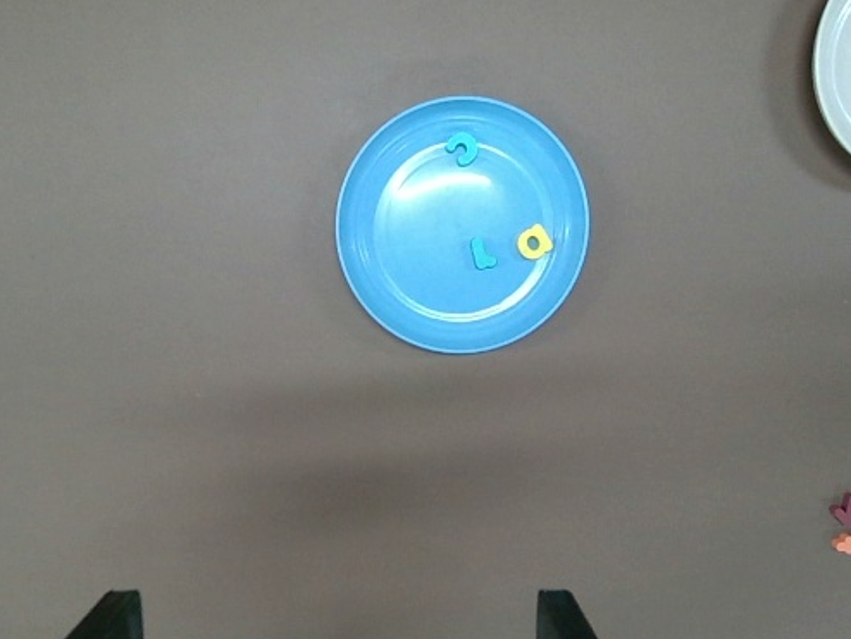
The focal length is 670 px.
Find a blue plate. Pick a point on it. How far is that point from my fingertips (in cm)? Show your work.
Where the fingertips would meet: pixel (342, 604), depth ≈ 16.4 cm
Blue plate: pixel (460, 207), depth ≈ 53.5 cm
Ahead = object depth - fingertip depth = 53.5 - 16.4 = 37.1 cm
Right of the fingertips ≈ 7.2 cm
Down from the fingertips ≈ -17.8 cm
Total distance = sqrt(ahead^2 + right^2 + down^2) = sqrt(37.1^2 + 7.2^2 + (-17.8)^2) = 41.8 cm
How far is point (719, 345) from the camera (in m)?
0.561
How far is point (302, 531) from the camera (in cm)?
58.7
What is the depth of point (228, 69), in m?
0.523
